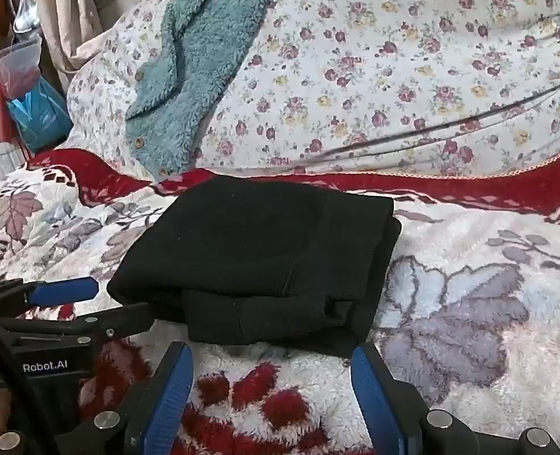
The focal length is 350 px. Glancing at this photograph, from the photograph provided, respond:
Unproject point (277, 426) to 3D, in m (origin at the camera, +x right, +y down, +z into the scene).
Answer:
(-0.001, 0.115, 0.182)

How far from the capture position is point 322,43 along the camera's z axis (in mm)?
586

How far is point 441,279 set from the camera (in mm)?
259

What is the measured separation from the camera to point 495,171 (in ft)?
1.506

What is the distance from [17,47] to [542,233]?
56.27 inches

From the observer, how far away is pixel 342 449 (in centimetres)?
16.4

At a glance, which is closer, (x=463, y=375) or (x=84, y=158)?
(x=463, y=375)

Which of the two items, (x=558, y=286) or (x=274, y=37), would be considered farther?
(x=274, y=37)

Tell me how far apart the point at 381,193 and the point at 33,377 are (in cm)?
41.7

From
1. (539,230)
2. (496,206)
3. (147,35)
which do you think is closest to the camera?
(539,230)

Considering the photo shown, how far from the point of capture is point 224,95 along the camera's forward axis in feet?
2.220

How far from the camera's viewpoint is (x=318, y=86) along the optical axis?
586mm

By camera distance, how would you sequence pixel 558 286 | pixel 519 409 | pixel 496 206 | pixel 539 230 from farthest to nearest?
pixel 496 206 > pixel 539 230 > pixel 558 286 > pixel 519 409

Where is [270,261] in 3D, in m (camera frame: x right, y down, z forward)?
(-0.006, 0.022, 0.231)

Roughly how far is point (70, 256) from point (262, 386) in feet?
1.219

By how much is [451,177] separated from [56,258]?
58.9 cm

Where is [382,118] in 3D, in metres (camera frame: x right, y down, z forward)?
(0.163, -0.176, 0.528)

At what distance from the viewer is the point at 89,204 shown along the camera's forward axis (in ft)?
2.396

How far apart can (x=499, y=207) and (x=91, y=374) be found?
44.0 centimetres

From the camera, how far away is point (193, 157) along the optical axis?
71.1cm

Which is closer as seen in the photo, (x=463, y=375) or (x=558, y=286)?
(x=463, y=375)

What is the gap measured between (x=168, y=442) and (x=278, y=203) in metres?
0.221

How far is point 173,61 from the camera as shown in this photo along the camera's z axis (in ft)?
2.259
